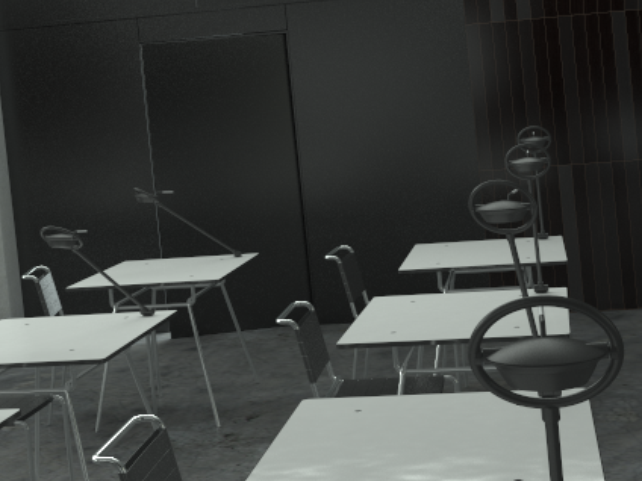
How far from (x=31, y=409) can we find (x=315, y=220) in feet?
12.3

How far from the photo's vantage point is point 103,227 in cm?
844

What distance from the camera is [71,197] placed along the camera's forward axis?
332 inches

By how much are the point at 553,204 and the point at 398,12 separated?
1467 mm

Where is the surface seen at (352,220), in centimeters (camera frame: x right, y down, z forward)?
(19, -13, 819)

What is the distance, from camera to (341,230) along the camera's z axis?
8.21m

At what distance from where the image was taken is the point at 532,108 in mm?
7926

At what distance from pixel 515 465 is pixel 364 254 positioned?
553cm

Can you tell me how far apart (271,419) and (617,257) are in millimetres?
2864

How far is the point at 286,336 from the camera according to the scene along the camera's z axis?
802 cm

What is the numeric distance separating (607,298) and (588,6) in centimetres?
172

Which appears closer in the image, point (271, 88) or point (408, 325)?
point (408, 325)

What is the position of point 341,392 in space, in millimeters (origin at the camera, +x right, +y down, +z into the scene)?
(68, 509, 4565)

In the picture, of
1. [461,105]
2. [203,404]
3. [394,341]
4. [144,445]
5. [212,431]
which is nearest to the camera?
[144,445]

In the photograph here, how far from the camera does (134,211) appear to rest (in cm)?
839

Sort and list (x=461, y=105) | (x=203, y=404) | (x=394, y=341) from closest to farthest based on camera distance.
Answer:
(x=394, y=341) < (x=203, y=404) < (x=461, y=105)

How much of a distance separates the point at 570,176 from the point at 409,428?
513cm

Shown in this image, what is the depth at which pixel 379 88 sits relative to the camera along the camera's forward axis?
807 cm

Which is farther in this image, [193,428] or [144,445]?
[193,428]

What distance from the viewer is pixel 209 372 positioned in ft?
23.4

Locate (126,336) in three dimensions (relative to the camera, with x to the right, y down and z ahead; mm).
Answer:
(-656, 322, 4540)

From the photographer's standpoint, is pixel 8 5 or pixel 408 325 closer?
pixel 408 325

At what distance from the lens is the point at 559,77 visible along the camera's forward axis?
7.88 m
